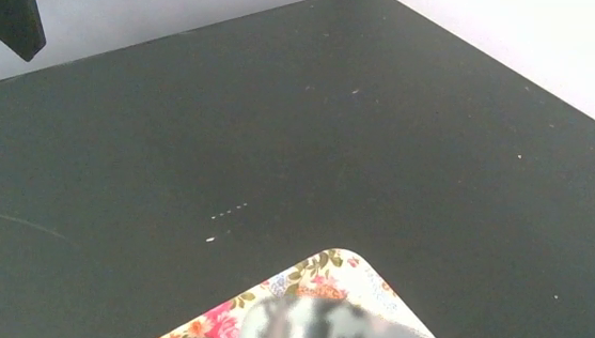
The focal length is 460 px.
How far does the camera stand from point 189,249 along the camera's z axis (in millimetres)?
333

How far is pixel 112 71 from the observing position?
489 millimetres

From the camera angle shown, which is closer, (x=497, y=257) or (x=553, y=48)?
(x=497, y=257)

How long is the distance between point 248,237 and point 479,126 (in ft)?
0.846

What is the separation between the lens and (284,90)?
18.82 inches

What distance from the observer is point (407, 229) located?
0.352m

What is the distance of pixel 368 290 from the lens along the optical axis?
0.996 ft

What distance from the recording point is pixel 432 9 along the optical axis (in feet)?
2.057

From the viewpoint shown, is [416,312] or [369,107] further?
[369,107]

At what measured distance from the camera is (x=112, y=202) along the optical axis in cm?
36.2

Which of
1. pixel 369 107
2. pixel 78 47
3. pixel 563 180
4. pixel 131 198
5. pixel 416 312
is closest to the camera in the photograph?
pixel 416 312

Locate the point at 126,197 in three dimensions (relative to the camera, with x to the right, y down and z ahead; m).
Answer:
(-0.131, 0.022, 0.366)

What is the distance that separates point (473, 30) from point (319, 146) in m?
0.306

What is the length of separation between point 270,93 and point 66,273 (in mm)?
249

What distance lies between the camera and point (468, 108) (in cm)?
47.0

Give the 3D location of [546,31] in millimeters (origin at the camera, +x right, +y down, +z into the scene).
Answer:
(279, -154, 504)

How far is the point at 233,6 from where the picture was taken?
0.645 metres

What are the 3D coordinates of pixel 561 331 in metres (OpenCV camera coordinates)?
(0.178, 0.109, 0.292)

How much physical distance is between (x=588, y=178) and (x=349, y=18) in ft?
1.128

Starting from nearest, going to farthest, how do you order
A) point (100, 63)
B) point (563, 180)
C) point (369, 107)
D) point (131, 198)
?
point (131, 198) → point (563, 180) → point (369, 107) → point (100, 63)

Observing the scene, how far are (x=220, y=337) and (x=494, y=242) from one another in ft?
0.703

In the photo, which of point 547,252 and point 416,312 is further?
point 547,252

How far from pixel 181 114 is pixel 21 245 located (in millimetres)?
173
